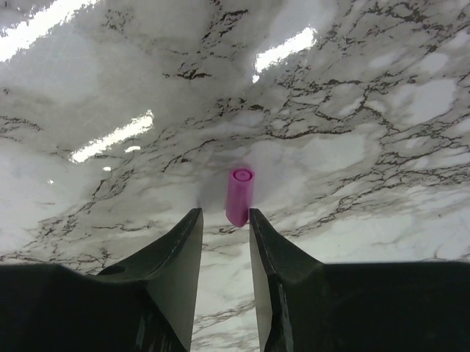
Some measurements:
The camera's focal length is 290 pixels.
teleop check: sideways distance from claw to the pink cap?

0.8 cm right

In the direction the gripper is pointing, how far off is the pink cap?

0.7 cm

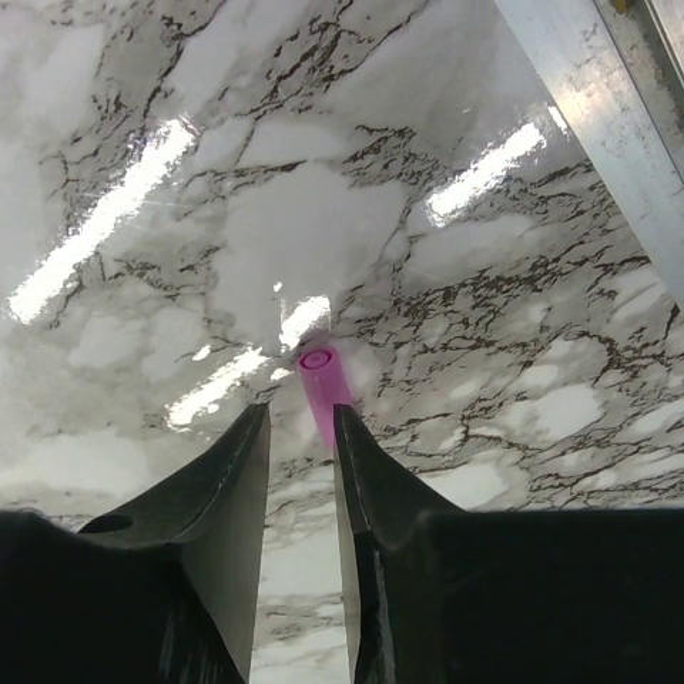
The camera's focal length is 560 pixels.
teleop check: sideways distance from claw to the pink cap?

0.6 cm right

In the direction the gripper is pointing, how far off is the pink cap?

1.7 cm

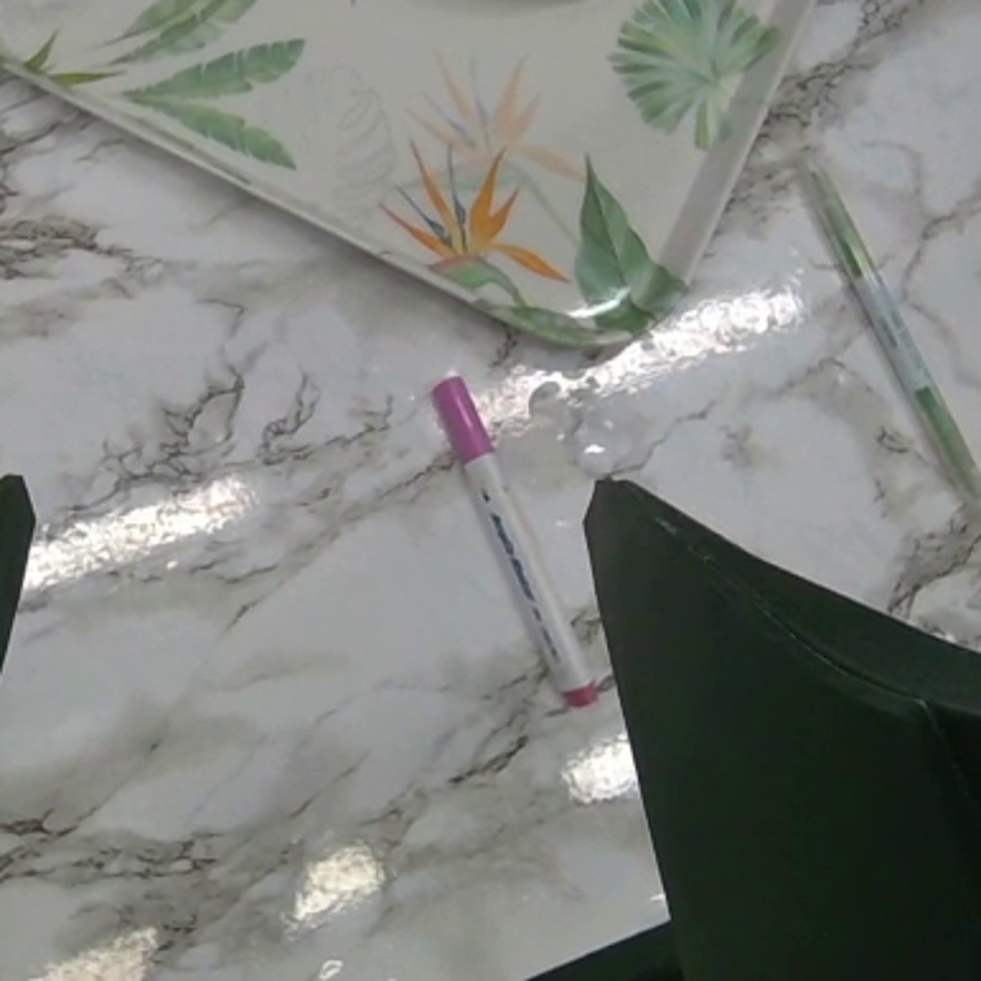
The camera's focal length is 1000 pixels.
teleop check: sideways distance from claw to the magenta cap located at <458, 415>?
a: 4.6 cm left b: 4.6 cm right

b: 4.6 cm right

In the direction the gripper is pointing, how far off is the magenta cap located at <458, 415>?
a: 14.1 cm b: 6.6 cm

a: 14.1 cm

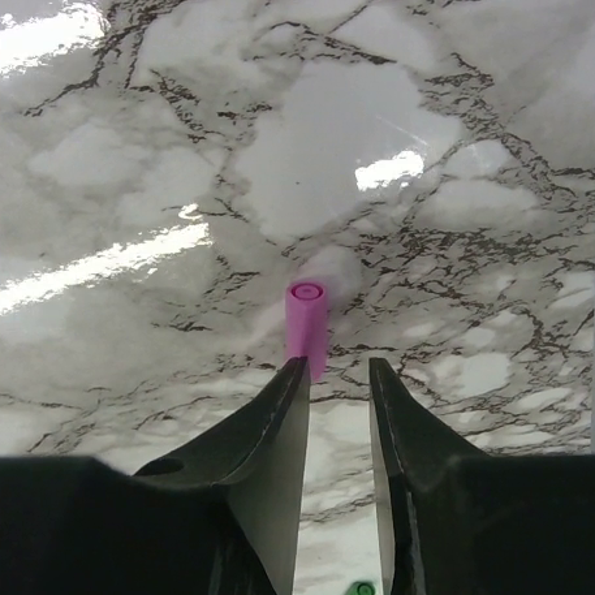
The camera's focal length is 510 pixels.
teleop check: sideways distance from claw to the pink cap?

0.9 cm left

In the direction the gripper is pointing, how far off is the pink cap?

1.3 cm

